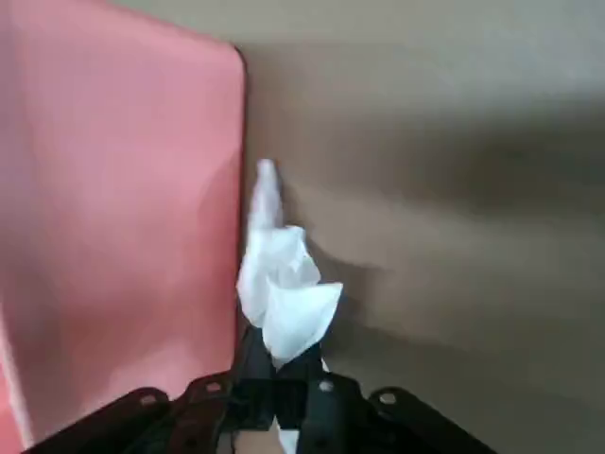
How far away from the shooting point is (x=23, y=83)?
8.5cm

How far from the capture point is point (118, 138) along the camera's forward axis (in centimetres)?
11.0

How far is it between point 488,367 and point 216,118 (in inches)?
5.51

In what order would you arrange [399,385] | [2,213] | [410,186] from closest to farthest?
1. [2,213]
2. [410,186]
3. [399,385]

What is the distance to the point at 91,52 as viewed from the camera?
97 mm

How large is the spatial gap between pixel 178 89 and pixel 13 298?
8.0 centimetres

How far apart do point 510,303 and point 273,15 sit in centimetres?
13.8

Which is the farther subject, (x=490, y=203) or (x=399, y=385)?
(x=399, y=385)

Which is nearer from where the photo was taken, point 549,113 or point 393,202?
point 549,113

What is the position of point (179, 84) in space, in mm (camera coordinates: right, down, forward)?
(-44, -51, 126)

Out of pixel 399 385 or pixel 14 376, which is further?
pixel 399 385

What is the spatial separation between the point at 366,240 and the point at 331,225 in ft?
0.054

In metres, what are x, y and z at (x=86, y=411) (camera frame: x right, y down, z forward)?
(-0.075, 0.062, 0.124)

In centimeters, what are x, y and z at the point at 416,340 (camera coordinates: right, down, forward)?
(4.4, 4.4, 14.4)

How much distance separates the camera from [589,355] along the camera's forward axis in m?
0.113

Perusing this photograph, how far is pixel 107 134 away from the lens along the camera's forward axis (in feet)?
0.351

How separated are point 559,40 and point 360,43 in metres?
0.059

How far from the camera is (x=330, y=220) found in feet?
0.500

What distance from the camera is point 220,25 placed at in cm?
15.7

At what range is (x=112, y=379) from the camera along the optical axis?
13.1cm

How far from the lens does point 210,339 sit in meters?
0.181

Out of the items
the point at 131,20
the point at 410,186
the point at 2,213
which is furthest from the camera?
the point at 410,186

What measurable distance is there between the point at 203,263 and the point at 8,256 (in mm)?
77
